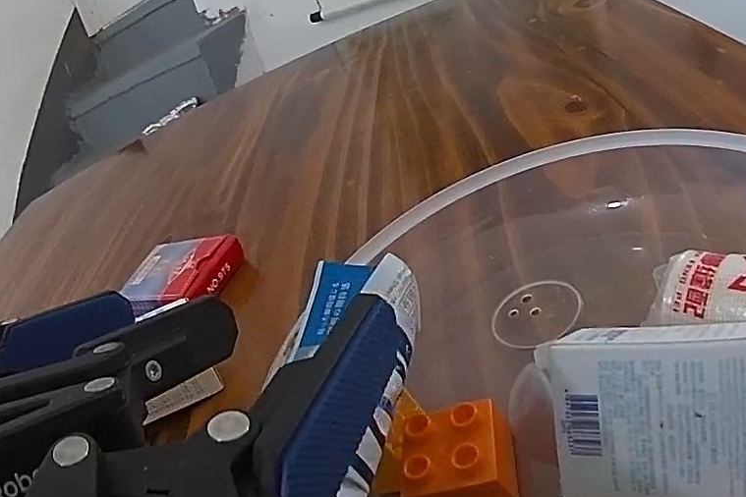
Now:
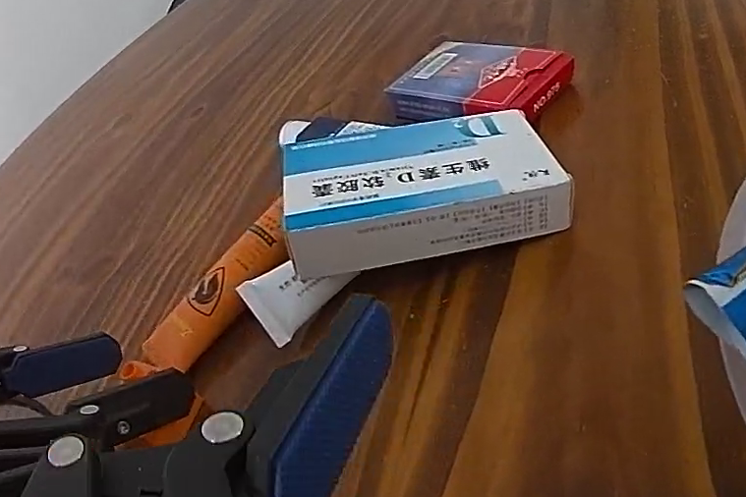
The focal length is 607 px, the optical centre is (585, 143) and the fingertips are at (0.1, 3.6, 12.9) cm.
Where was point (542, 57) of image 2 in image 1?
[212, 244]
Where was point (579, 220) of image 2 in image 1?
[229, 385]
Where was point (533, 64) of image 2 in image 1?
[204, 252]
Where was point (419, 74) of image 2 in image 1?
[136, 280]
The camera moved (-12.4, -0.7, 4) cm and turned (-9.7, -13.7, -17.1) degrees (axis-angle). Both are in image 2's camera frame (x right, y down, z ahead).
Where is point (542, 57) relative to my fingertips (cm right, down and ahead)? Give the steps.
In image 1: (212, 244)
Lens distortion: too large to triangulate
Estimated depth ≈ 32.2 cm
Right of the camera = (x − centre x) × depth / focal length = (542 − 585) × 32.2 / 607 = -2.3 cm
Down from the camera = (y − centre y) × depth / focal length = (57 − 143) × 32.2 / 607 = -4.6 cm
From the fingertips = (right, down, depth) − fingertips = (-2.3, -4.6, 32.2) − (0.1, 3.6, 12.9) = (-2.4, -8.2, 19.3) cm
Between the fingers? no
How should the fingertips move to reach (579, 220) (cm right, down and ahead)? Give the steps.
In image 1: (229, 385)
Lens distortion: too large to triangulate
Estimated depth ≈ 24.4 cm
Right of the camera = (x − centre x) × depth / focal length = (579 − 585) × 24.4 / 607 = -0.2 cm
Down from the camera = (y − centre y) × depth / focal length = (220 − 143) × 24.4 / 607 = 3.1 cm
From the fingertips = (right, down, depth) − fingertips = (-0.2, 3.1, 24.4) − (0.1, 3.6, 12.9) = (-0.3, -0.5, 11.5) cm
Between the fingers? no
